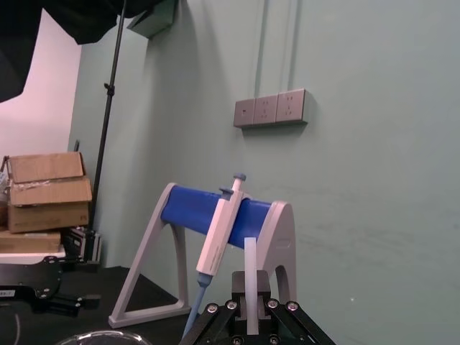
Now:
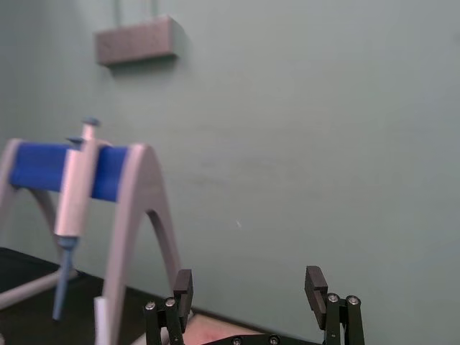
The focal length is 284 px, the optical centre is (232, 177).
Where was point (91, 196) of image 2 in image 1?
[228, 241]
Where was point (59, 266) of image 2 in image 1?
[177, 299]
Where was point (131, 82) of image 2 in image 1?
[261, 143]
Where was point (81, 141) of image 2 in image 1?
[231, 193]
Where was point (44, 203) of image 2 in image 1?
[180, 240]
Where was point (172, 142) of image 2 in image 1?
[291, 201]
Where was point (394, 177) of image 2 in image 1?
out of view
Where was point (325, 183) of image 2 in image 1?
out of view
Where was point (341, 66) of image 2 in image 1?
out of view
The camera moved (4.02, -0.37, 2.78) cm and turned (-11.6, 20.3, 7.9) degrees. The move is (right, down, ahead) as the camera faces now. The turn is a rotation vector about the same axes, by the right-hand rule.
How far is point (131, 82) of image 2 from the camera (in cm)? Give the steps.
Match in image 1: (261, 143)
Lens distortion: small
Corrected for the turn = (261, 143) rotated by (11.6, -20.3, -7.9) degrees = (148, 83)
Shift in x = 148 − 131 = 17 px
Pixels from centre = 148 − 232 = -84 px
Depth = (focal length × move right − pixels from centre × move ahead) ÷ shift = (284 × 4.02 − (-84) × 2.78) ÷ 17 = (1141.68 − (-233.52)) ÷ 17 = 1375.2 ÷ 17 = 80.9 cm
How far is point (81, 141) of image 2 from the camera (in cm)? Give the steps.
Match in image 1: (231, 193)
Lens distortion: small
Corrected for the turn = (231, 193) rotated by (11.6, -20.3, -7.9) degrees = (124, 141)
Shift in x = 124 − 81 = 43 px
Pixels from centre = 124 − 232 = -108 px
Depth = (focal length × move right − pixels from centre × move ahead) ÷ shift = (284 × 4.02 − (-108) × 2.78) ÷ 43 = (1141.68 − (-300.24)) ÷ 43 = 1441.92 ÷ 43 = 33.5 cm
